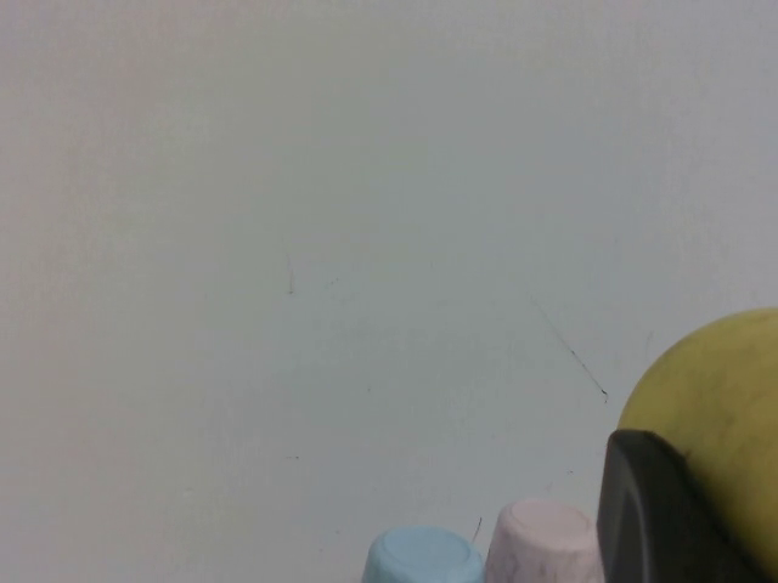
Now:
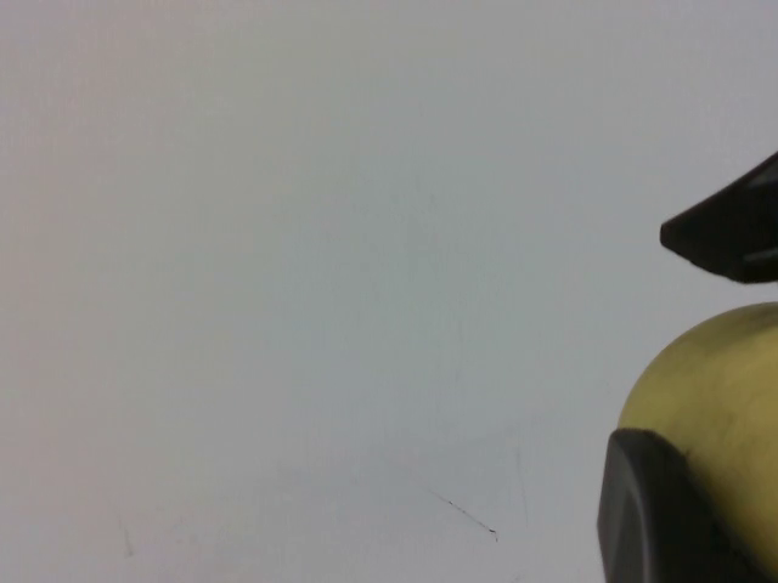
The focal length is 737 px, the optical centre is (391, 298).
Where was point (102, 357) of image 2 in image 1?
[322, 119]
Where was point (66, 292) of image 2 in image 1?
[306, 47]
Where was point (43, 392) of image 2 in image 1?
[267, 135]
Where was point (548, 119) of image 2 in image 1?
out of view
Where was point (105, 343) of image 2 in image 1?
[327, 106]
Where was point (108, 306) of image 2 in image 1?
[338, 73]
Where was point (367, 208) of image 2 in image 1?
[596, 43]
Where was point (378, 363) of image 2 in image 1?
[559, 205]
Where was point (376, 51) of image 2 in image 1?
out of view
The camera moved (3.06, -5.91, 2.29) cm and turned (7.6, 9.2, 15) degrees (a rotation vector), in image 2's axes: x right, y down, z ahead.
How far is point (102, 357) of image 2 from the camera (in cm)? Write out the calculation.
Match in image 1: (322, 119)
Lens distortion: small
Corrected for the turn = (322, 119) rotated by (-7.6, -9.2, -15) degrees = (171, 254)
Parallax in y = 254 - 357 = -103 px
Pixels from centre = 254 - 298 = -44 px
Depth = (focal length * move down - pixels from centre * move ahead) / parallax = (737 * (-5.91) - (-44) * 2.29) / (-103) = (-4355.67 - (-100.76)) / (-103) = -4254.91 / (-103) = 41.3 cm
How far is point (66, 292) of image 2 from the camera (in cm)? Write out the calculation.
Match in image 1: (306, 47)
Lens distortion: small
Corrected for the turn = (306, 47) rotated by (-7.6, -9.2, -15) degrees = (138, 189)
Parallax in y = 189 - 292 = -103 px
Pixels from centre = 189 - 298 = -109 px
Depth = (focal length * move down - pixels from centre * move ahead) / parallax = (737 * (-5.91) - (-109) * 2.29) / (-103) = (-4355.67 - (-249.61)) / (-103) = -4106.06 / (-103) = 39.9 cm
